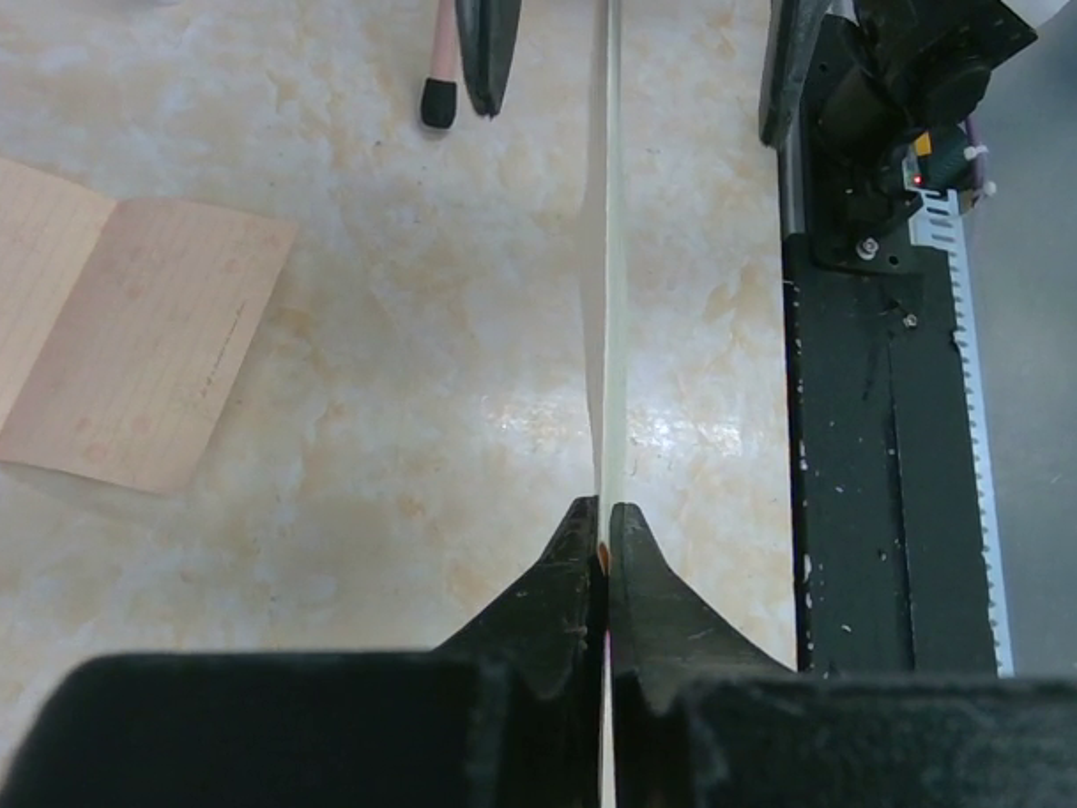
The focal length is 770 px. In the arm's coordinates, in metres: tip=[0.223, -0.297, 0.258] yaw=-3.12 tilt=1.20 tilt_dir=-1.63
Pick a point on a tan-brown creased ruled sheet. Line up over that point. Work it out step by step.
Tan-brown creased ruled sheet: pixel (53, 308)
Spot straight below the gripper: (503, 618)
Gap right in the image ≈ -0.221 m
Gap up in the image ≈ 0.137 m
Image right, in the arm's axes = (cos(yaw), sin(yaw)) = (cos(-3.12), sin(-3.12)) = (-1.000, -0.022)
Image up, in the arm's axes = (-sin(yaw), cos(yaw)) = (0.022, -1.000)
Move = gap right × image right + gap up × image up = -0.221 × (-1.000, -0.022) + 0.137 × (0.022, -1.000) = (0.224, -0.132) m
Target = tip + move = (0.223, -0.297) + (0.224, -0.132) = (0.447, -0.429) m
Distance to move = √(0.224² + (-0.132)²) = 0.260 m
Lined up to begin with (within 0.02 m)? 0.260 ≥ 0.02, so no
